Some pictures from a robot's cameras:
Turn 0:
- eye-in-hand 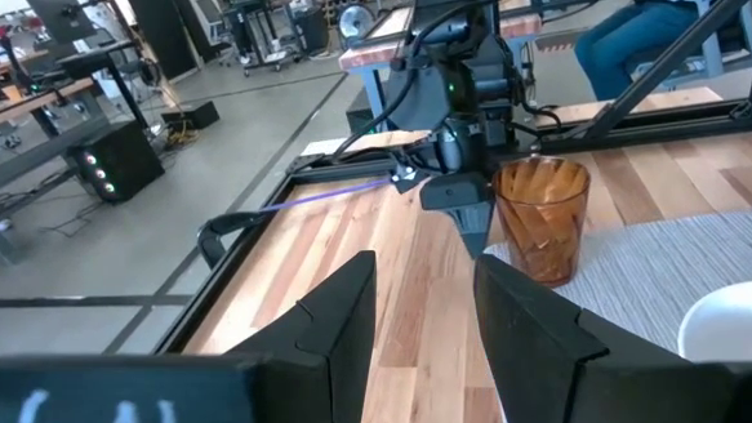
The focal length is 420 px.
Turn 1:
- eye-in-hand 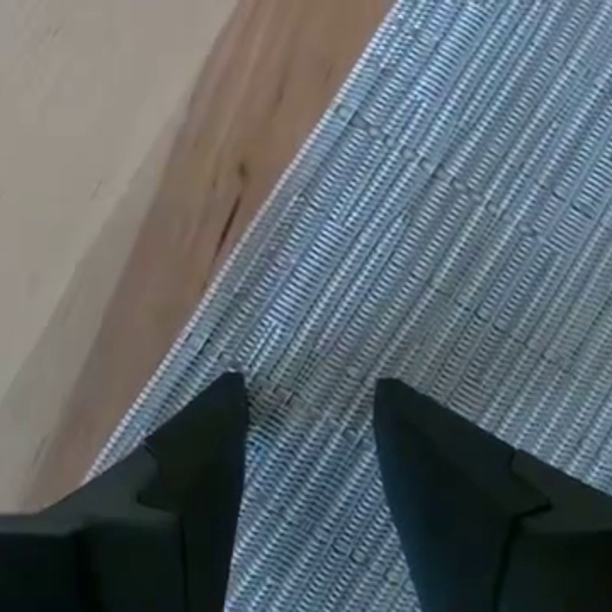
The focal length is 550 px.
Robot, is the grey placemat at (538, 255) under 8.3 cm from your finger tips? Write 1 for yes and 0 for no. 1
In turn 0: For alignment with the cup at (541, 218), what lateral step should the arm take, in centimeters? 13.1 cm right
